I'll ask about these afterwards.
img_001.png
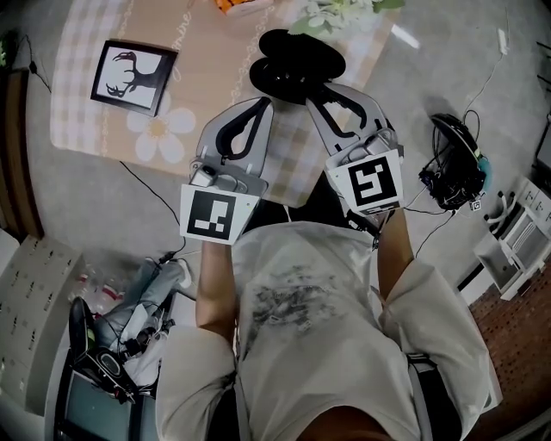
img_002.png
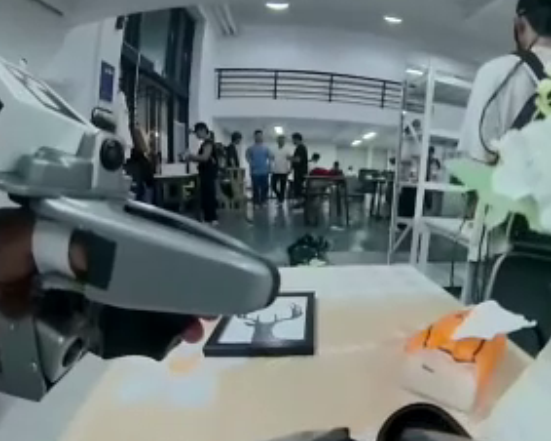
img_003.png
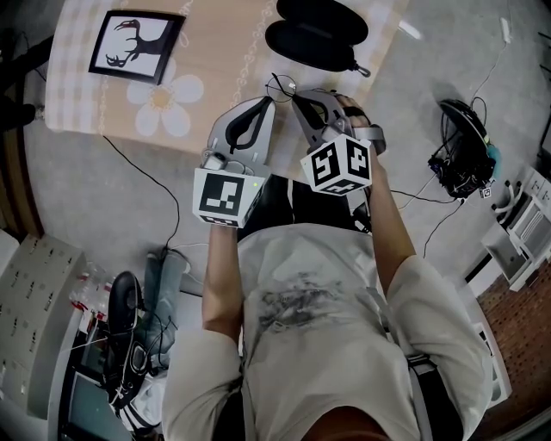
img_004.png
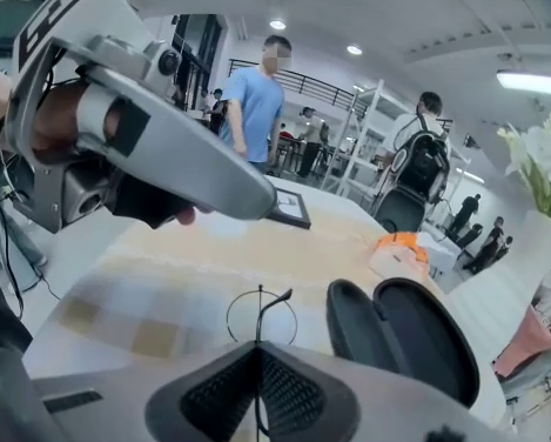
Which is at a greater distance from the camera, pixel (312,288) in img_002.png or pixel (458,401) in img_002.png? pixel (312,288) in img_002.png
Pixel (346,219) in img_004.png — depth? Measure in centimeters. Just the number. 50.6
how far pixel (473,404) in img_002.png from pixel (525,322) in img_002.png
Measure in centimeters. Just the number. 12.0
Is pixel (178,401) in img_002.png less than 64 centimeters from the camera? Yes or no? yes
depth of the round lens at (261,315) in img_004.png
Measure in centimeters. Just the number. 14.9
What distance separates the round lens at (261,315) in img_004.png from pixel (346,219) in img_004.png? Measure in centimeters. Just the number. 42.9
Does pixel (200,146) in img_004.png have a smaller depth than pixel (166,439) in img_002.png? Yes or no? yes
